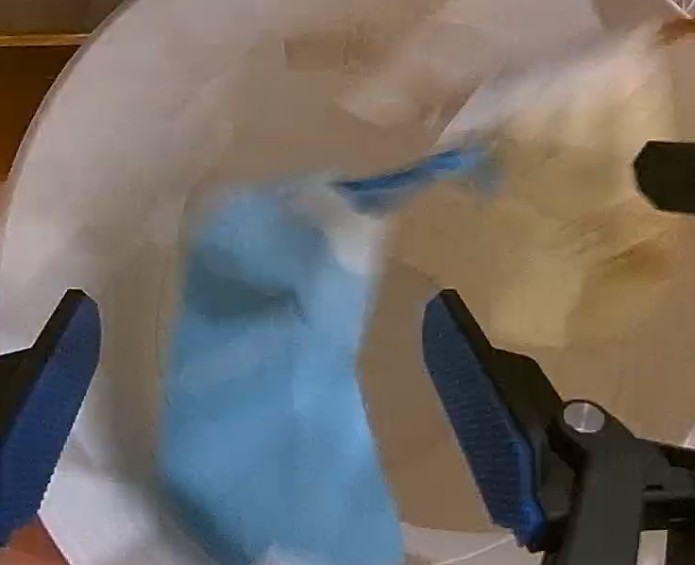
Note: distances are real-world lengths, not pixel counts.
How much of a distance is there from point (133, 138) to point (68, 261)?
5.2cm

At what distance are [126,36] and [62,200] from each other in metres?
0.058

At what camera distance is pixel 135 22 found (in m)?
0.165

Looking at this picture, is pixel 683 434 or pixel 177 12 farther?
pixel 683 434

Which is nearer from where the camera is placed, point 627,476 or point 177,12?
point 627,476

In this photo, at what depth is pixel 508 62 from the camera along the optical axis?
0.746 ft

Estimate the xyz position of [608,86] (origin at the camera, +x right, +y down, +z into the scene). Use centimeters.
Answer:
(10.9, -7.3, 21.0)

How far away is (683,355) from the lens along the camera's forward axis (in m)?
0.216

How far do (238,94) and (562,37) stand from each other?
136 millimetres

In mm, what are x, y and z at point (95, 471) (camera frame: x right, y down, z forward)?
(-67, 56, 146)

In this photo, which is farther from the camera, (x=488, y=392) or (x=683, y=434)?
(x=683, y=434)

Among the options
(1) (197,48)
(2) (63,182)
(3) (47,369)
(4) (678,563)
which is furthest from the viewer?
(1) (197,48)

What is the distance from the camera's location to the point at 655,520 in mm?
70

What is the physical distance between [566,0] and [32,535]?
3.119 ft

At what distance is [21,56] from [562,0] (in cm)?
105.5

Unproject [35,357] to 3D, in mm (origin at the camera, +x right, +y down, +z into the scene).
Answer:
(-51, 15, 87)

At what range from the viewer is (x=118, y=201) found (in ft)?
0.612

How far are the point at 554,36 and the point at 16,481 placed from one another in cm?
23.1

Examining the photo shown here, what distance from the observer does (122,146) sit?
183 millimetres

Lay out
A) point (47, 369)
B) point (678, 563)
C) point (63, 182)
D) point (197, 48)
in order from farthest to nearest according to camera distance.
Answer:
point (197, 48) > point (63, 182) > point (47, 369) > point (678, 563)

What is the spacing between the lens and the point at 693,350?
0.696 ft

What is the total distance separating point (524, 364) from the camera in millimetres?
95

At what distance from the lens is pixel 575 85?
0.217 metres
